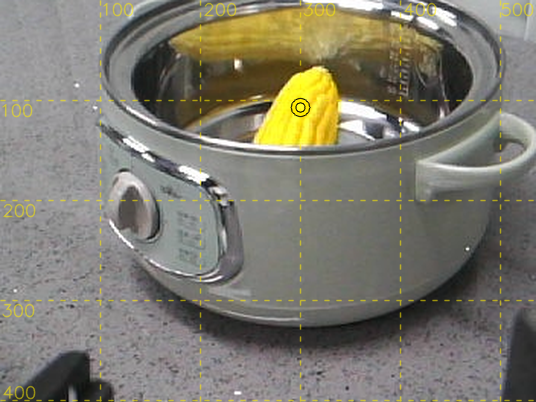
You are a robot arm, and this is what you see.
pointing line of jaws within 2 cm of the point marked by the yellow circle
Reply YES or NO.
NO
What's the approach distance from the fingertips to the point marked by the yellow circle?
about 37 cm
